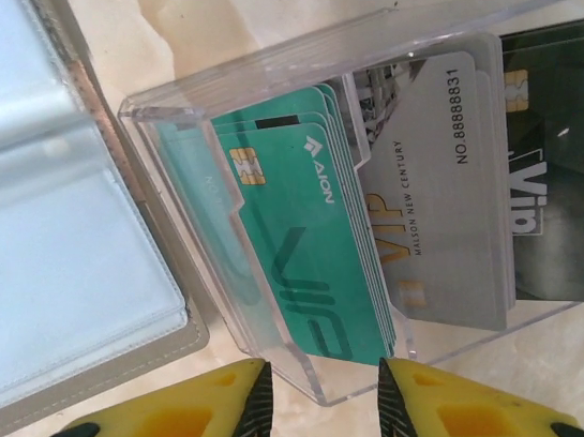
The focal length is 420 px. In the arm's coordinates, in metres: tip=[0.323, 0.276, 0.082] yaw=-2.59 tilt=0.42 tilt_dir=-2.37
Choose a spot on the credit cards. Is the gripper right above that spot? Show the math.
Credit cards: pixel (302, 238)
Spot straight below the gripper: (272, 294)
Gap right in the image ≈ 0.007 m
Gap up in the image ≈ 0.021 m
Image right, in the arm's axes = (cos(yaw), sin(yaw)) = (cos(-2.59), sin(-2.59)) = (-0.852, -0.524)
Image up, in the arm's axes = (-sin(yaw), cos(yaw)) = (0.524, -0.852)
Move = gap right × image right + gap up × image up = 0.007 × (-0.852, -0.524) + 0.021 × (0.524, -0.852) = (0.005, -0.022) m
Target = tip + move = (0.323, 0.276) + (0.005, -0.022) = (0.328, 0.254) m
Distance to move = √(0.005² + (-0.022)²) = 0.023 m
Lined up (within 0.02 m)? 0.023 ≥ 0.02, so no
